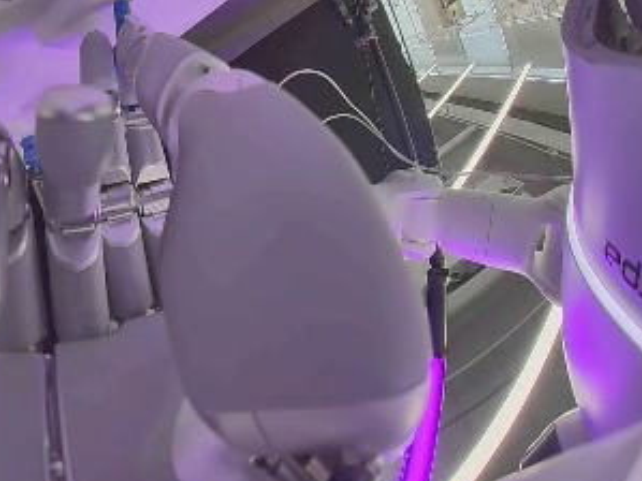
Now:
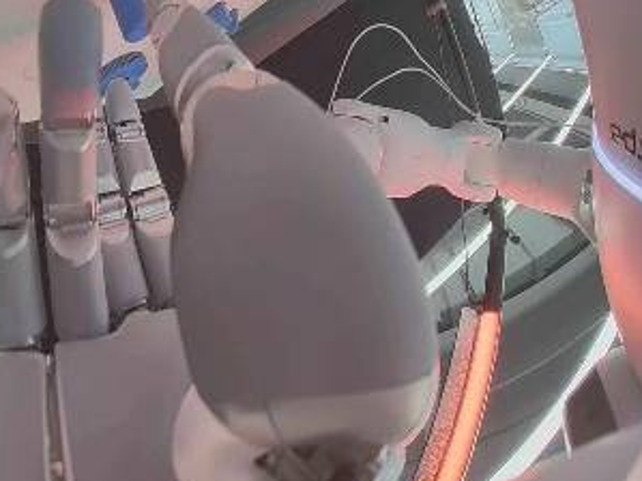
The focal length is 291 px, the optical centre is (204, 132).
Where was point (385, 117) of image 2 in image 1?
hidden
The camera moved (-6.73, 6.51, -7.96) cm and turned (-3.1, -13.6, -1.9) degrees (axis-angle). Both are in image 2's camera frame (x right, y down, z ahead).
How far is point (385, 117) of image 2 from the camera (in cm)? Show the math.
Same point in image 1: hidden, so can't triangulate
Estimated depth ≈ 36.8 cm
